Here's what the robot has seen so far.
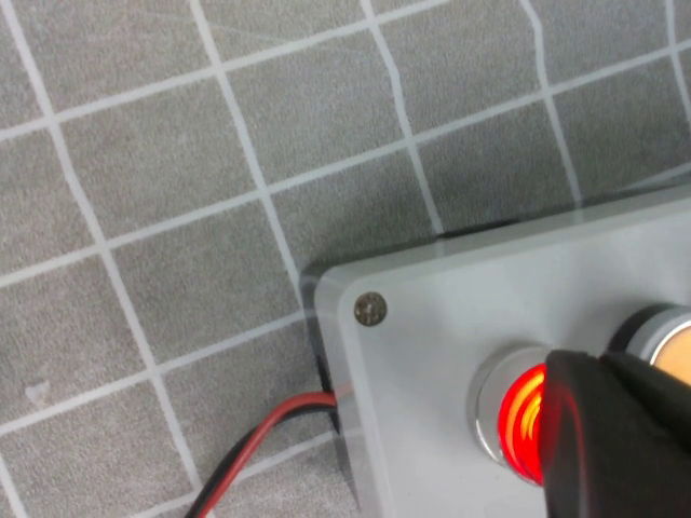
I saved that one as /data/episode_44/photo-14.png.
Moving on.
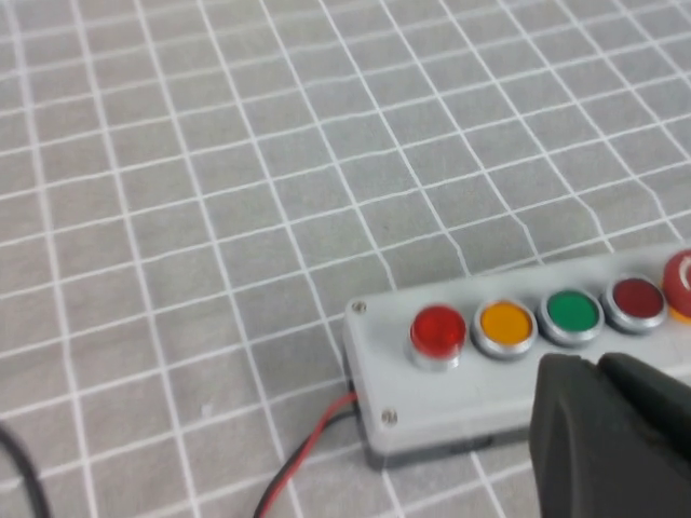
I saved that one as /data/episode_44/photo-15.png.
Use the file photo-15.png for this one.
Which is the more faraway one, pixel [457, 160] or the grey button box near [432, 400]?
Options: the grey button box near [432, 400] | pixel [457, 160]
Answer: pixel [457, 160]
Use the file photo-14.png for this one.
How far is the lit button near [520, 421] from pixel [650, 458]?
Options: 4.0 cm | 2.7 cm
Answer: 4.0 cm
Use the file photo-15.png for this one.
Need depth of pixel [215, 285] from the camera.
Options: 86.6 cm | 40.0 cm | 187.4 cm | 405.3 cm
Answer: 40.0 cm
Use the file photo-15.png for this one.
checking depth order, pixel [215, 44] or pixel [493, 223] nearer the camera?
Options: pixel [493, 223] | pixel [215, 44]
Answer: pixel [493, 223]
